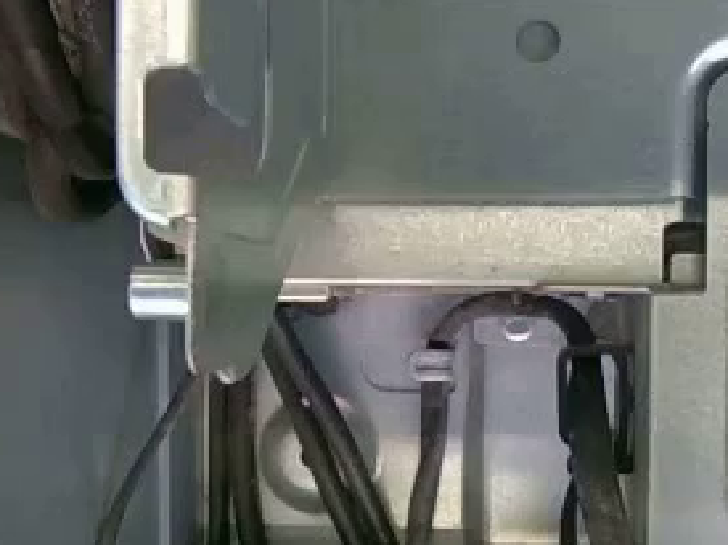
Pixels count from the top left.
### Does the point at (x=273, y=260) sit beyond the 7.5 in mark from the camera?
no

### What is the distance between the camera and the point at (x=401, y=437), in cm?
24.9 cm

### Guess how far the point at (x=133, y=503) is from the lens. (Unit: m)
0.216 m

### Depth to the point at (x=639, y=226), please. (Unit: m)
0.146 m

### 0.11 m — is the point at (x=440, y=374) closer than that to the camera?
no

